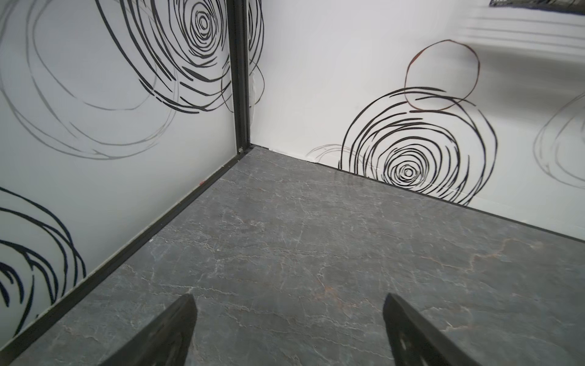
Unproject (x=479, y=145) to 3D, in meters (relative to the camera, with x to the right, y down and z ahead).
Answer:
(0.389, -0.079, 0.420)

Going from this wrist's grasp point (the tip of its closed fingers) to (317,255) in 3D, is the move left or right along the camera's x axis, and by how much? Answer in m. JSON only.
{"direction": "right", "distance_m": 0.040}

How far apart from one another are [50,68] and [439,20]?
21.84 inches

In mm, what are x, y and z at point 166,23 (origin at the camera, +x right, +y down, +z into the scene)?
(-191, -234, 314)

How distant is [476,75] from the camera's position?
0.374 metres

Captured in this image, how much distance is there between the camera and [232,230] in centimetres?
32.8

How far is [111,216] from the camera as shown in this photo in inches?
11.96

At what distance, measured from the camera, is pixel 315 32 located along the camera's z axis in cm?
43.4

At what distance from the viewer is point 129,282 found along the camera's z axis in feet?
0.823

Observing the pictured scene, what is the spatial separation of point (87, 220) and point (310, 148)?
449mm

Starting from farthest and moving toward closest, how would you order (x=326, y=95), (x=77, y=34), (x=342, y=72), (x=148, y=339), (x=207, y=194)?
(x=326, y=95) > (x=342, y=72) > (x=207, y=194) > (x=77, y=34) > (x=148, y=339)

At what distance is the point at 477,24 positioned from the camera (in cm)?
34.3

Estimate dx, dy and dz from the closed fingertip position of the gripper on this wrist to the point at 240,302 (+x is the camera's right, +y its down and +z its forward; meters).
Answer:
(-0.060, 0.081, 0.154)

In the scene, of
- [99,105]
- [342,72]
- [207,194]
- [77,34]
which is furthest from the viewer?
[342,72]

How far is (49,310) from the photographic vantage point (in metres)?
0.246

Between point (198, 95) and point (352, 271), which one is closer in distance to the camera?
point (352, 271)

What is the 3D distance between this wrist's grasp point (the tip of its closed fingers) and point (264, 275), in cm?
19.6

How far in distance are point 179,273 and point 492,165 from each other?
0.609 meters

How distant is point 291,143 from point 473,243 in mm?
431

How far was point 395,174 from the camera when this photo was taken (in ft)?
1.656

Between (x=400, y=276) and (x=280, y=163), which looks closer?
(x=400, y=276)

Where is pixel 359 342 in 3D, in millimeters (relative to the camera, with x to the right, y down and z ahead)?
(77, 163, 229)

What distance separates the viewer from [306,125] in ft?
1.738

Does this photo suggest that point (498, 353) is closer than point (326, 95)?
Yes

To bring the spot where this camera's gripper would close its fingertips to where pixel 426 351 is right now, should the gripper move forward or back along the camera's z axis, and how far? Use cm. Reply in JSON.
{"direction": "back", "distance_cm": 2.9}

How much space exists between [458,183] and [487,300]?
0.866ft

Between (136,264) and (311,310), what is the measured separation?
0.770 feet
